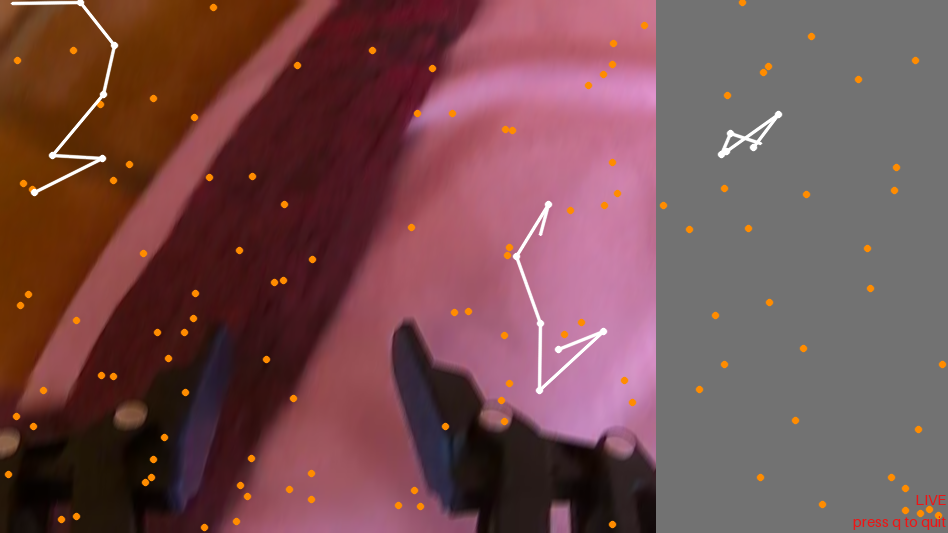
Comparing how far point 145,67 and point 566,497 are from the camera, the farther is point 145,67.
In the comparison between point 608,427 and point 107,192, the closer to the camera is point 608,427.
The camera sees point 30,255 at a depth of 32.4 cm.
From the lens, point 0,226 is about 30.1 cm away.
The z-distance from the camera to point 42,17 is 26.3 cm.
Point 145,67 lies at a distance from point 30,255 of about 19.7 cm.
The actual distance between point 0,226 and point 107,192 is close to 10.6 cm.
